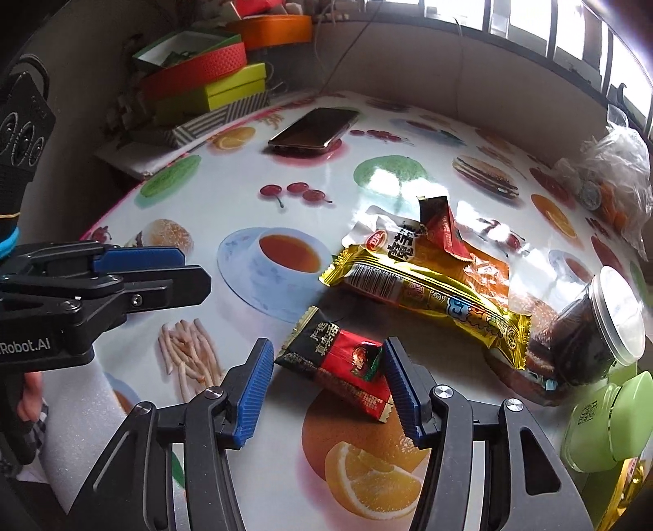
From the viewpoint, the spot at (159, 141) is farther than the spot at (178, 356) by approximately 21.4 centimetres.
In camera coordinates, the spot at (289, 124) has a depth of 32.3 centimetres.
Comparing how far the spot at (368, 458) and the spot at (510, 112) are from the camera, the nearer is the spot at (368, 458).
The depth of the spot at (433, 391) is 7.5 centimetres.
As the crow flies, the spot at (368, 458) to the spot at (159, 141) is 53.7 centimetres.
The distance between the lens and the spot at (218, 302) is 15.1 centimetres.
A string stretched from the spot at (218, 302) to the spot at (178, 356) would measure 4.4 centimetres.
